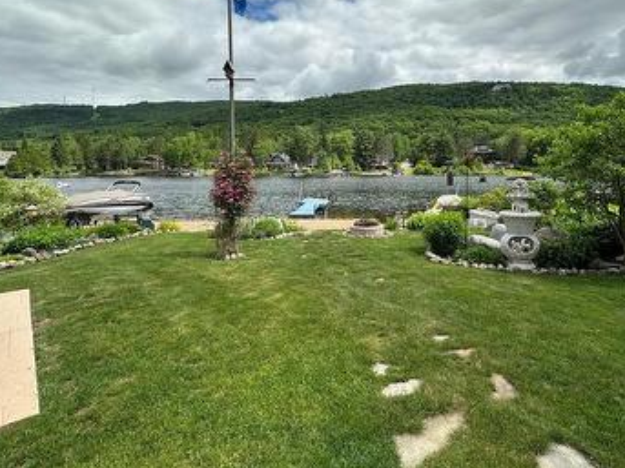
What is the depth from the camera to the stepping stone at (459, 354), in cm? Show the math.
Opposite edges: (446, 354), (475, 352)
Physical span across the line of sight ≈ 31.2 cm
Span in pixels = √((475 − 446)² + (354 − 352)²) = 29 px
Focal length ≈ 450 px
Depth = focal length × physical span ÷ span in pixels = 450 × 31.2 ÷ 29 = 484.1 cm
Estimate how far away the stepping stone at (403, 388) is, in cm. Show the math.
Opposite edges: (381, 393), (421, 384)
Physical span across the line of sight ≈ 38.0 cm
Span in pixels = √((421 − 381)² + (393 − 384)²) = 41 px
Depth = focal length × physical span ÷ span in pixels = 450 × 38.0 ÷ 41 = 417.1 cm
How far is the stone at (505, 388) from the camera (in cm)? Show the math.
Opposite edges: (499, 374), (499, 400)
Physical span across the line of sight ≈ 24.3 cm
Span in pixels = 400 − 374 = 26 px
Depth = focal length × physical span ÷ span in pixels = 450 × 24.3 ÷ 26 = 420.6 cm
